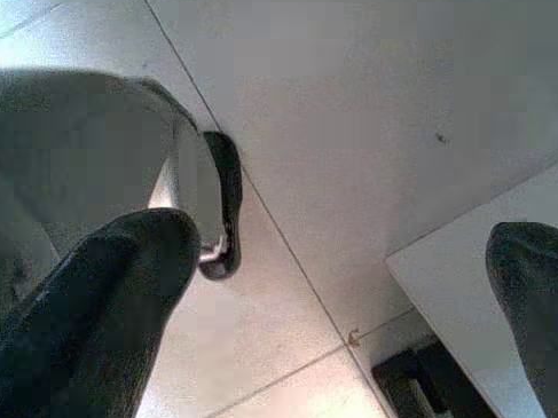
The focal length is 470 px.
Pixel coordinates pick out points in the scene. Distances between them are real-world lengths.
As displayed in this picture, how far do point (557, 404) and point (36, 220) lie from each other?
0.120 meters

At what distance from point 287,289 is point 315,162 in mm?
183

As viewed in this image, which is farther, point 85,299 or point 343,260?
point 343,260

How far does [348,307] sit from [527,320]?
595 mm

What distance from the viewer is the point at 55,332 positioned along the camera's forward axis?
6.2 centimetres

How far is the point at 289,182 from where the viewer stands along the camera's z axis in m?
0.621

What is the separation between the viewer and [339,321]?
67.1 centimetres

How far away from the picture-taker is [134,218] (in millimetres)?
88

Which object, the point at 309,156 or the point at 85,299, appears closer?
the point at 85,299

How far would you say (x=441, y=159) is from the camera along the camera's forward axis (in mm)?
614

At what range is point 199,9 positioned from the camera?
563 mm

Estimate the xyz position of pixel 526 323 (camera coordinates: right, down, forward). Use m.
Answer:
(0.047, 0.022, 0.085)

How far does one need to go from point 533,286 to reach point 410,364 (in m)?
0.611

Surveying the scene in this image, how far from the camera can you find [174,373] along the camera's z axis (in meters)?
0.687

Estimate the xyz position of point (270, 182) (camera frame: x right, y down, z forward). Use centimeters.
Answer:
(-1.0, -3.5, 62.1)

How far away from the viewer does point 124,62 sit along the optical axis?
578mm

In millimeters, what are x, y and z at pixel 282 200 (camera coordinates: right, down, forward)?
(6, -11, 626)

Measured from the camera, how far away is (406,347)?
0.669 metres

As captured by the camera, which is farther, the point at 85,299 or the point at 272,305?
the point at 272,305

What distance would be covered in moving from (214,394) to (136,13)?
0.529 m

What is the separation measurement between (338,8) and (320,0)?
24 millimetres
